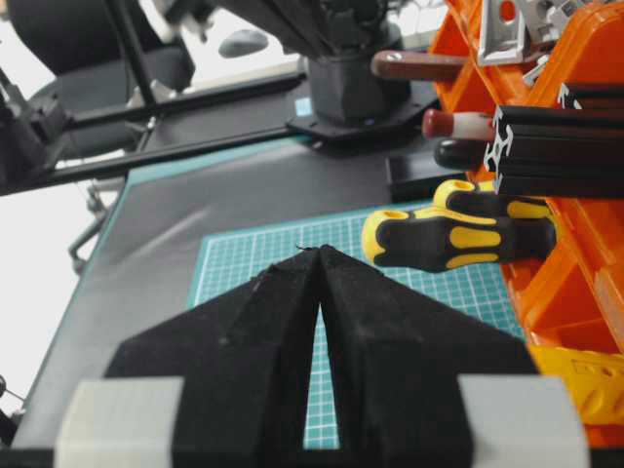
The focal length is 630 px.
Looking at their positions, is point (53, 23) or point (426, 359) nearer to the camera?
point (426, 359)

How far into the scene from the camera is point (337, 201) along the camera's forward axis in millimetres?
649

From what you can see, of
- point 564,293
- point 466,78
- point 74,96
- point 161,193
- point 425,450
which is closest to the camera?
point 425,450

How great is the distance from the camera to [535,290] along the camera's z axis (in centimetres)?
27.8

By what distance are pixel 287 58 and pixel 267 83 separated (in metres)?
0.214

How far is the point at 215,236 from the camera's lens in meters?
0.641

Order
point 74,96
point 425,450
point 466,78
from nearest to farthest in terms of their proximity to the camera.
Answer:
point 425,450
point 466,78
point 74,96

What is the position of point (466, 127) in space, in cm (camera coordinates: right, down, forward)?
(9.4, -6.9, 37.8)

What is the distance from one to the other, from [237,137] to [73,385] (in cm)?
36.4

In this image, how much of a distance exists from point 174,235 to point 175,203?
5.8 centimetres

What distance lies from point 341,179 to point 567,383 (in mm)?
466

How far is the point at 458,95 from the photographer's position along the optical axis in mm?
429

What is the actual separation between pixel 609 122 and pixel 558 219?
37mm

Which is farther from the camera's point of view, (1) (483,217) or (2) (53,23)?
(2) (53,23)

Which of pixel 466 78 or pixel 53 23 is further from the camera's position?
pixel 53 23

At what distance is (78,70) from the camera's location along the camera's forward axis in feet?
6.054

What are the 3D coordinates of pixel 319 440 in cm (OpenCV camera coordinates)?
(0.8, 13.5, 43.4)

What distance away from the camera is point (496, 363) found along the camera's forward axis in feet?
0.242

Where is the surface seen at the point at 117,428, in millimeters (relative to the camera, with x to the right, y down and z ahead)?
(-19, 19, 64)

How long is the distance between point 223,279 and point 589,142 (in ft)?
1.473

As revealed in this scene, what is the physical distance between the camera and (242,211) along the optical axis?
667 millimetres

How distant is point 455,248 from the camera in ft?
0.959

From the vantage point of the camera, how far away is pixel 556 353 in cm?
24.1
